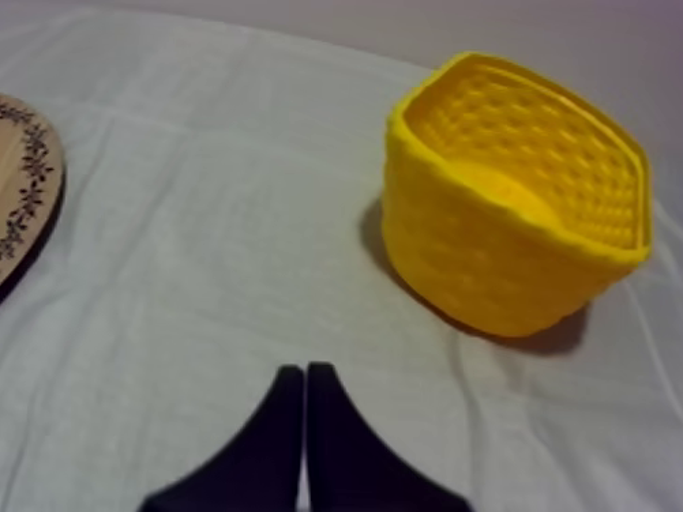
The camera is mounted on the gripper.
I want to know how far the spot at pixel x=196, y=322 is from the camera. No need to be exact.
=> roughly 29 centimeters
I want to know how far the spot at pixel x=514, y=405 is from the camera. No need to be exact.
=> roughly 30 centimeters
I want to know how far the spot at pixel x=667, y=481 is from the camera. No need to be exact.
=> roughly 28 centimeters
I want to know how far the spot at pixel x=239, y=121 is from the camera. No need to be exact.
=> roughly 43 centimeters
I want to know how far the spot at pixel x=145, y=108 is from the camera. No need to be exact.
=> roughly 42 centimeters
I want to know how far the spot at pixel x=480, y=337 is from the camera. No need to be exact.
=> roughly 33 centimeters
